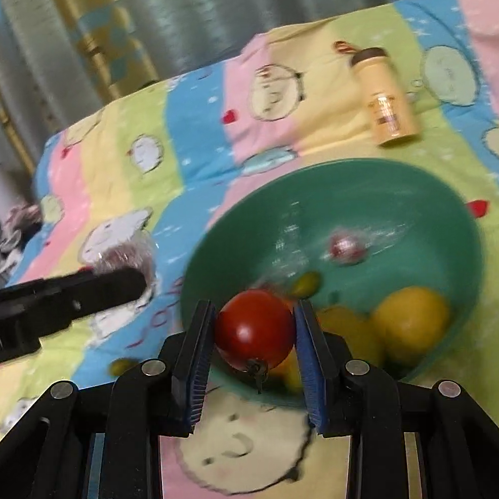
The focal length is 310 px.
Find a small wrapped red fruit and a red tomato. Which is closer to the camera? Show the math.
Small wrapped red fruit: pixel (347, 246), depth ≈ 25.6 cm
Red tomato: pixel (253, 327), depth ≈ 10.6 cm
Compare the depths: 10.6 < 25.6
Answer: red tomato
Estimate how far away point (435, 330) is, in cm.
14.6
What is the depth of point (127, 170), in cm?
60.2
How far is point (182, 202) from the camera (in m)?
0.530
